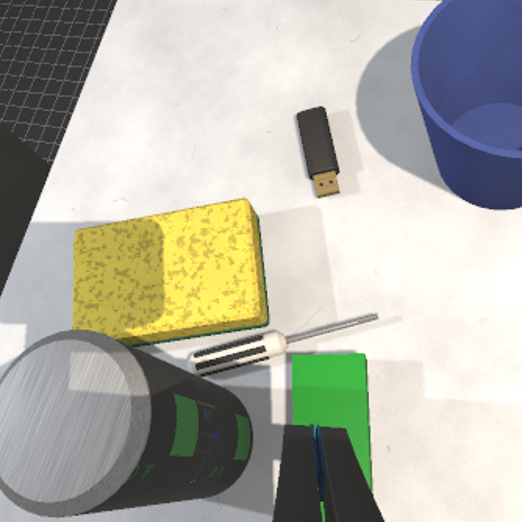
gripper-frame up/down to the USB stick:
7.1 cm up
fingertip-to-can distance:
6.5 cm
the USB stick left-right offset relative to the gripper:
1.2 cm to the right
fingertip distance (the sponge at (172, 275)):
17.9 cm
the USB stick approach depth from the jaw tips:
20.0 cm
